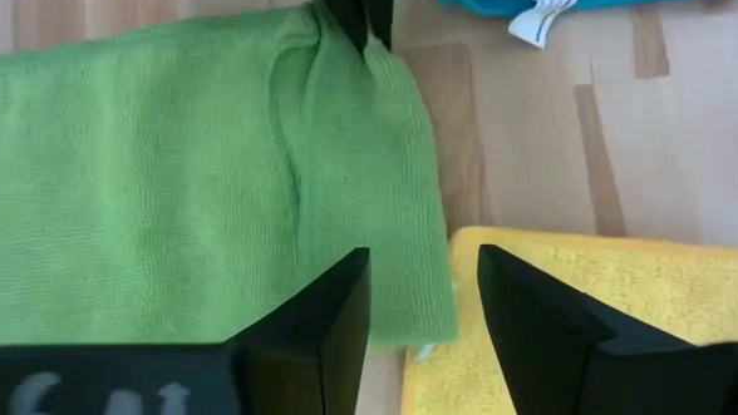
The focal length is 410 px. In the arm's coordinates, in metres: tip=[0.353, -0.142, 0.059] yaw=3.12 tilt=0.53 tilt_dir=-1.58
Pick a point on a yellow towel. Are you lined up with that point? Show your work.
Yellow towel: pixel (608, 291)
Spot straight below the gripper: (412, 266)
Error right in the image ≈ 0.081 m
Error up in the image ≈ -0.011 m
Image right, in the arm's axes = (cos(yaw), sin(yaw)) = (cos(3.12), sin(3.12)) = (-1.000, 0.022)
Image up, in the arm's axes = (-sin(yaw), cos(yaw)) = (-0.022, -1.000)
Move = error right × image right + error up × image up = 0.081 × (-1.000, 0.022) + (-0.011) × (-0.022, -1.000) = (-0.081, 0.013) m
Goal = tip + move = (0.353, -0.142) + (-0.081, 0.013) = (0.272, -0.129) m
Length of the move = √((-0.081)² + 0.013²) = 0.082 m
Lined up (within 0.02 m)? 0.082 ≥ 0.02, so no
